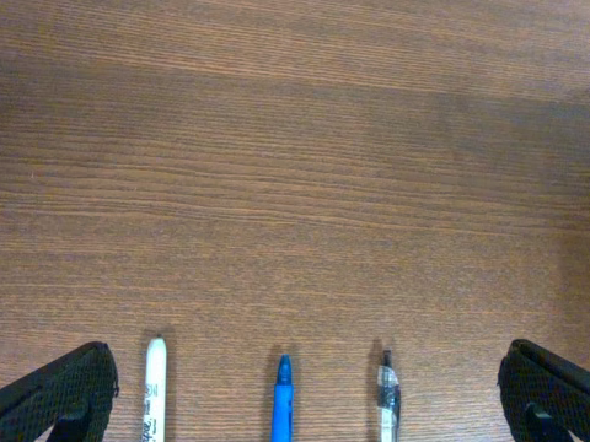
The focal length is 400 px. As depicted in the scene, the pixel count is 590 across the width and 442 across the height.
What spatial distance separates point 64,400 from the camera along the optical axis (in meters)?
0.079

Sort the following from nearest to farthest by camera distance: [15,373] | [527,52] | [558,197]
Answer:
[15,373] → [558,197] → [527,52]

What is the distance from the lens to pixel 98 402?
0.091 meters

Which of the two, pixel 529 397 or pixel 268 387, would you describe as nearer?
pixel 529 397

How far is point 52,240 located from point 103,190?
0.139ft

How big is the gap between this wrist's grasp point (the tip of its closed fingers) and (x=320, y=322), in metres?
0.159

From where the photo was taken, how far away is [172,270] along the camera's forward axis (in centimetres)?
25.3

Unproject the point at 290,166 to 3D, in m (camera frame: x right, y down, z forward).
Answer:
(-0.002, -0.037, 0.271)

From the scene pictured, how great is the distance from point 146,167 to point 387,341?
0.192 meters

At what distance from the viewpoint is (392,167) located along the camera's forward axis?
275 millimetres

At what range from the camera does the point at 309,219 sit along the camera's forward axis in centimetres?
26.4

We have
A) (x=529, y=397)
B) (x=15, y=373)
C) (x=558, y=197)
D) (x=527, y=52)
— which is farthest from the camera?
(x=527, y=52)

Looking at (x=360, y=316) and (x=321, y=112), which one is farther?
(x=321, y=112)

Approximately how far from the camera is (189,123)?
0.274 metres

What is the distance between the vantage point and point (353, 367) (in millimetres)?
246

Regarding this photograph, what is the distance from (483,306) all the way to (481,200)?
0.073 m

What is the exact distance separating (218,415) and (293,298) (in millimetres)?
81

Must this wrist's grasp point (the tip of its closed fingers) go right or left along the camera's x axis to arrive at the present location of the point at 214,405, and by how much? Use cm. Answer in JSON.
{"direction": "left", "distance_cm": 5.1}

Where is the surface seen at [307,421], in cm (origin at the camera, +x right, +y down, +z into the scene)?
(0.8, 12.1, 23.8)

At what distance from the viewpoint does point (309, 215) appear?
0.265 metres

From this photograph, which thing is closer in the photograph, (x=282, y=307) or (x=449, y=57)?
(x=282, y=307)

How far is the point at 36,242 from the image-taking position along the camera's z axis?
0.826 ft

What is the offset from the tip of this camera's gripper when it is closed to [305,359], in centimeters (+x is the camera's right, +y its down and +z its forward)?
(0.3, 5.1, 15.1)

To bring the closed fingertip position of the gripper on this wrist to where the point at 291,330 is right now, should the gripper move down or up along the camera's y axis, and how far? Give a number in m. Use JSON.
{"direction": "down", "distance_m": 0.034}

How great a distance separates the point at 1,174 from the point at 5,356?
0.111 metres

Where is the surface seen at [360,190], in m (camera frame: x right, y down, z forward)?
(0.045, -0.021, 0.270)

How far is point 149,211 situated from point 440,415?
224 mm
